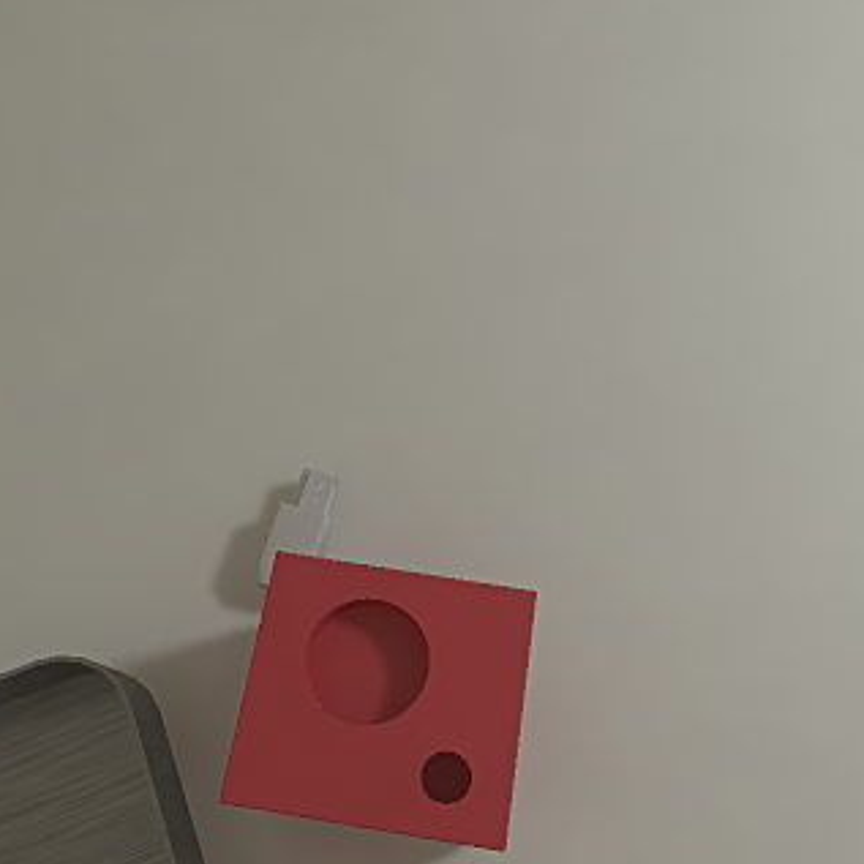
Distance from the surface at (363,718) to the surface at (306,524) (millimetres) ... 84
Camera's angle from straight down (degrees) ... 24
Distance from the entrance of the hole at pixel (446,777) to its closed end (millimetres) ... 10
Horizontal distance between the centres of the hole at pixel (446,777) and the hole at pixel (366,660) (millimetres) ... 33
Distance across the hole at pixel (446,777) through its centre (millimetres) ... 12
